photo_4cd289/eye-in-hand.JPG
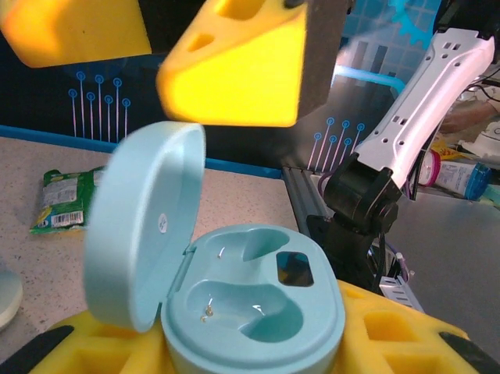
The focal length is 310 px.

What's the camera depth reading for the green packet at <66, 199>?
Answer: 412mm
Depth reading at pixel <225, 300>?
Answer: 66mm
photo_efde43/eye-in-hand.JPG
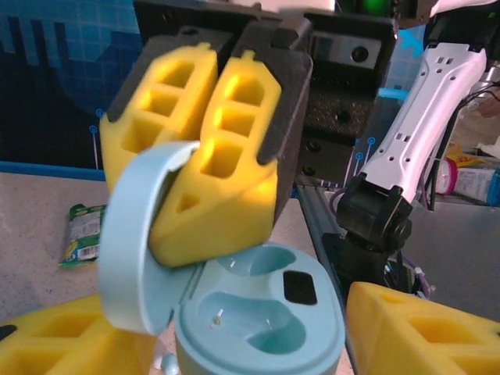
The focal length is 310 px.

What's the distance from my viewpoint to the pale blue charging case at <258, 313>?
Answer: 65mm
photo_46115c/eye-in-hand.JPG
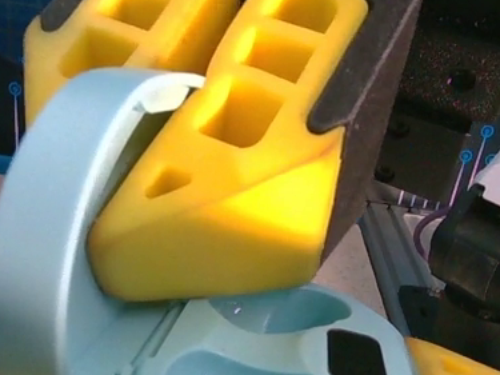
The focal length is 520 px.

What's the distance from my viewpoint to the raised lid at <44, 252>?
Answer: 50mm
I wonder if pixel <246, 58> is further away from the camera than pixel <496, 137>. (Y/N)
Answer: N
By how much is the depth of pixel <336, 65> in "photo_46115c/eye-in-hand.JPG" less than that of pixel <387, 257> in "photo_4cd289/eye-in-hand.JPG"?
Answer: 390mm
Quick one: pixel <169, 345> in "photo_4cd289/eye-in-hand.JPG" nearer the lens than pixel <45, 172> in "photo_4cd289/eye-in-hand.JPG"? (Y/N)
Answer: Y
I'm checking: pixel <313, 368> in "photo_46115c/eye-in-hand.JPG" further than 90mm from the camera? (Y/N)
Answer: N
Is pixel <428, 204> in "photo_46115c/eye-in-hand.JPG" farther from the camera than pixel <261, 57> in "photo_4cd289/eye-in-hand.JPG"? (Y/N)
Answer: Y
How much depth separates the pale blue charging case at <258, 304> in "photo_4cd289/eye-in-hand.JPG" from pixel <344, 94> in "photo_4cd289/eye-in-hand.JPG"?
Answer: 583mm
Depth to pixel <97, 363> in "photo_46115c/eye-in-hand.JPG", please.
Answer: 64mm
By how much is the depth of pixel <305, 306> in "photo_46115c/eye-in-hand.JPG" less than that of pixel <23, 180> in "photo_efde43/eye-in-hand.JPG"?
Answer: 523mm
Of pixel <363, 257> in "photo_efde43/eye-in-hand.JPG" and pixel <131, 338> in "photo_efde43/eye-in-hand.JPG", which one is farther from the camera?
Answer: pixel <363, 257> in "photo_efde43/eye-in-hand.JPG"
